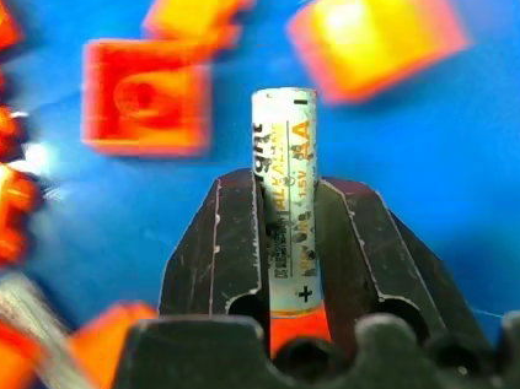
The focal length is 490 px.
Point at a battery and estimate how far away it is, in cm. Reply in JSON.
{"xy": [283, 111], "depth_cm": 10.2}
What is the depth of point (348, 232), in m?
0.080
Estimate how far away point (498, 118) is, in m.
0.181
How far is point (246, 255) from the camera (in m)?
0.071
